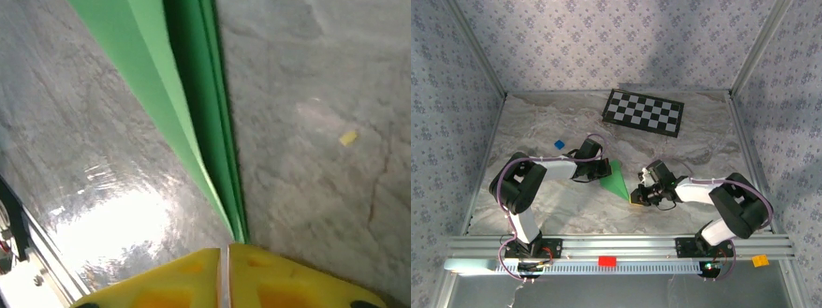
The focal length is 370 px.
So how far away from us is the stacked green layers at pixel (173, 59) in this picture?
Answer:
3.6 in
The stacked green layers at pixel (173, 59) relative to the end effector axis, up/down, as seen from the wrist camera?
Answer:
1.9 in up
